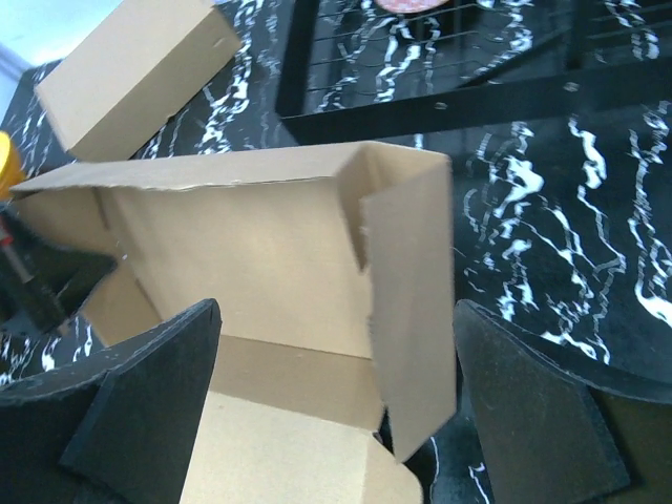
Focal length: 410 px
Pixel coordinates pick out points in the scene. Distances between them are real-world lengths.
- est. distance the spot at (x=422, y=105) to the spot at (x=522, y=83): 3.0 inches
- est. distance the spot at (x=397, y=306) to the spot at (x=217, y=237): 7.0 inches
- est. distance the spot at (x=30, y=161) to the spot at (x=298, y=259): 23.3 inches
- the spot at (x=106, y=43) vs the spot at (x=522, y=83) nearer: The spot at (x=522, y=83)
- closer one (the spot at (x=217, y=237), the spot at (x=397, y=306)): The spot at (x=397, y=306)
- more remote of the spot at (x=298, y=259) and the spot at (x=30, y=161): The spot at (x=30, y=161)
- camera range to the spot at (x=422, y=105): 13.2 inches
